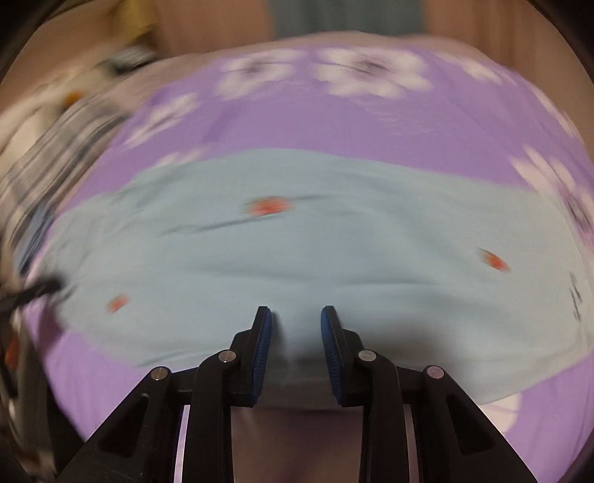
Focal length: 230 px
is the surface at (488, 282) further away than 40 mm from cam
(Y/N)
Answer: Y
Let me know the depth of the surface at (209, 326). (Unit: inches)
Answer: 4.5 in
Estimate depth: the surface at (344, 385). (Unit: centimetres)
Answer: 6.0 cm
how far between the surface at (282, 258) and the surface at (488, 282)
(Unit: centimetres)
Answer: 12.1 cm
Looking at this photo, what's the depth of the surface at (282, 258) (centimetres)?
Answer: 12.9 cm
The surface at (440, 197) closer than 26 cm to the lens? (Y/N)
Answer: Y
